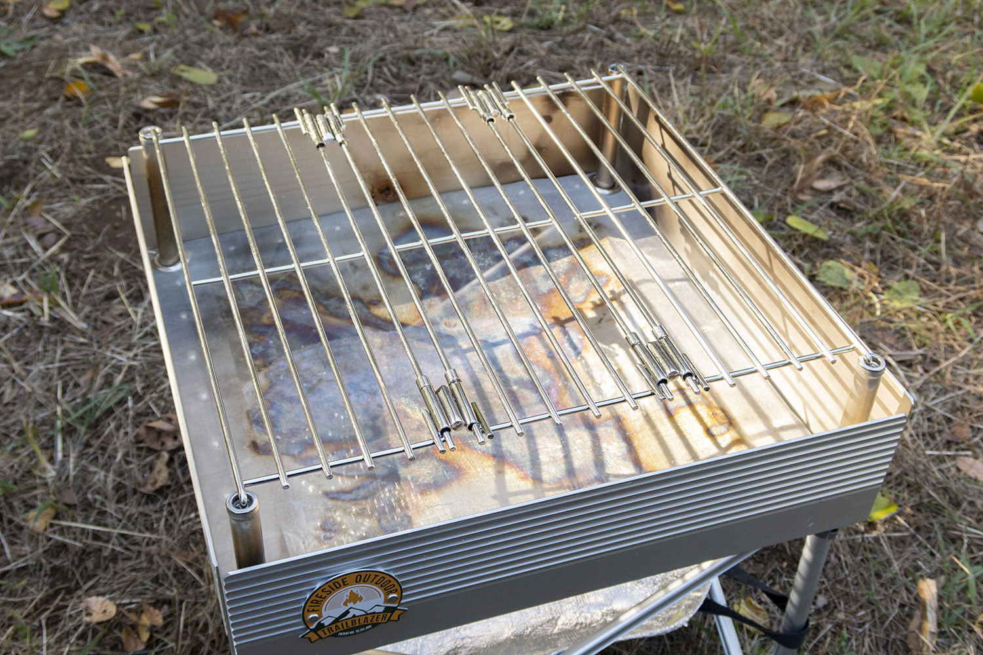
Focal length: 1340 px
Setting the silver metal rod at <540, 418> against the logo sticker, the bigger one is the silver metal rod.
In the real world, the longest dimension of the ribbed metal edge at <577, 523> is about 12.4 inches.
